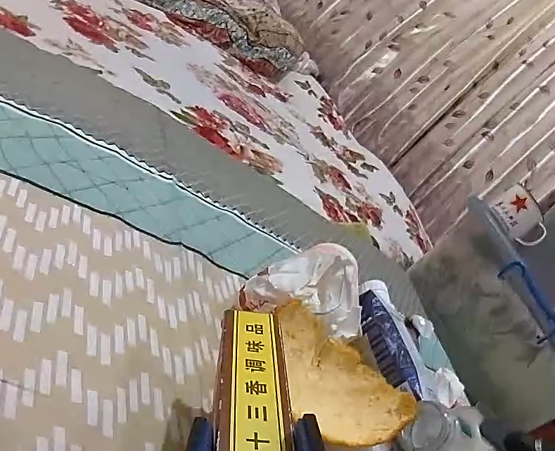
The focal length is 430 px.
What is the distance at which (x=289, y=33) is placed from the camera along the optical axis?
156.2 centimetres

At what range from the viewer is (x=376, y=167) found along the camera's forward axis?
1.506m

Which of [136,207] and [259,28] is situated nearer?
[136,207]

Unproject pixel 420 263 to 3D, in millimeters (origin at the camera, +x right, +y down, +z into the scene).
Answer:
(293, 69, 854)

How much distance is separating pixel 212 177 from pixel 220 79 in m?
0.752

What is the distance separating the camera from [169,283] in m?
0.253

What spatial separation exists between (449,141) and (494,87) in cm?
28.5

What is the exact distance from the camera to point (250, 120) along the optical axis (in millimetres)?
987

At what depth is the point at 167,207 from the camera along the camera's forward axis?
315mm

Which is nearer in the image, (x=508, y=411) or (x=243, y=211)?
(x=243, y=211)

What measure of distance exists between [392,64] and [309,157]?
889mm

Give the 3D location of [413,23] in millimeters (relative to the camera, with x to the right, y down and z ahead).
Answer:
(564, -880, 1629)

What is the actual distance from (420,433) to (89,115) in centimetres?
35.0

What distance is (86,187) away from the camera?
0.260m

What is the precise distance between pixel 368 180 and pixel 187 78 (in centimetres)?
67.7

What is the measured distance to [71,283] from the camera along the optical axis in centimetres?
19.5

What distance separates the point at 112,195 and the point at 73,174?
1.22 inches

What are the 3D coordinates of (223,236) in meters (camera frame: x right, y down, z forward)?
(-0.043, 0.009, 0.348)

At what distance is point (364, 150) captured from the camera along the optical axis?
1.607 metres

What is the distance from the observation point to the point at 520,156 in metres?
1.326

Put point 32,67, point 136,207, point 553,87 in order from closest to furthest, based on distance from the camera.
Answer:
point 136,207 < point 32,67 < point 553,87

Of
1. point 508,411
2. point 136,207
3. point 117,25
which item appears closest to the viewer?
point 136,207

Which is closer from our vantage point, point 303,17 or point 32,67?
point 32,67
